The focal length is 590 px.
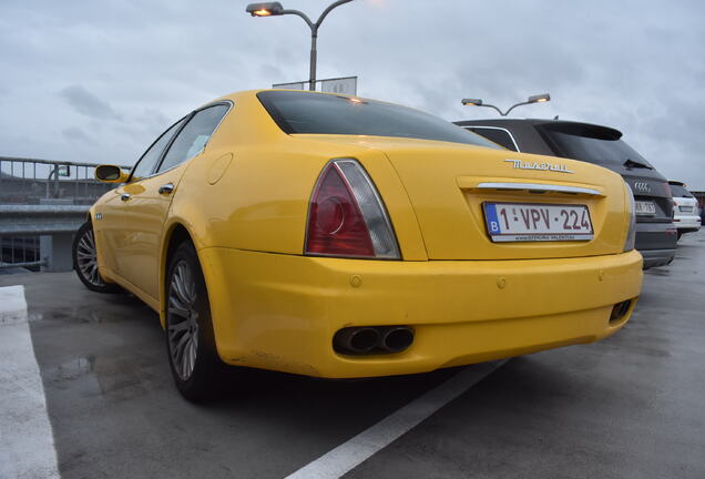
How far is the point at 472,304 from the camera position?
198 cm

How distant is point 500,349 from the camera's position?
82.2 inches

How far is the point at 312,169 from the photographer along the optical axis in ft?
6.56

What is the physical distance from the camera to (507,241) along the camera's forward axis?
2.15 metres

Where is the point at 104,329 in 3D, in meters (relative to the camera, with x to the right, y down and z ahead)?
(-1.63, 0.60, 3.86)

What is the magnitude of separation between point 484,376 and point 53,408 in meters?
2.03

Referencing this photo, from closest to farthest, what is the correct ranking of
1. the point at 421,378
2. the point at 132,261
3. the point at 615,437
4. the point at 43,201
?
1. the point at 615,437
2. the point at 421,378
3. the point at 132,261
4. the point at 43,201

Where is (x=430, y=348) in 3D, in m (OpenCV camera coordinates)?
(0.26, 0.36, 1.95)

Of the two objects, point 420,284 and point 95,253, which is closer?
point 420,284

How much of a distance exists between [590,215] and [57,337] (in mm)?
3137

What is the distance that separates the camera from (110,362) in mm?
3133

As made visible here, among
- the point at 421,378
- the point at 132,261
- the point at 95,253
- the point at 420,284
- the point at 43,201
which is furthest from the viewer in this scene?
the point at 43,201

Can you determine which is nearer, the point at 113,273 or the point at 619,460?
the point at 619,460

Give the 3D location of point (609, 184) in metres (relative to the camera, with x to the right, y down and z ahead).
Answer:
(1.15, -0.25, 2.62)

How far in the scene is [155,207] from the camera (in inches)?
122

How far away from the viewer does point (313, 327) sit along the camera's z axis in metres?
1.88

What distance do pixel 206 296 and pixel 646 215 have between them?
4.21 m

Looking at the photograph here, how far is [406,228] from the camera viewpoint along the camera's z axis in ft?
6.40

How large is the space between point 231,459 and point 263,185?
97cm

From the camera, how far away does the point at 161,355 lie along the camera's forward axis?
328 centimetres

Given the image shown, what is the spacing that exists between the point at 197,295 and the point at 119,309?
2.47m

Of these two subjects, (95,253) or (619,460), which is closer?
(619,460)

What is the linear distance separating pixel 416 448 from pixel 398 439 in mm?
88
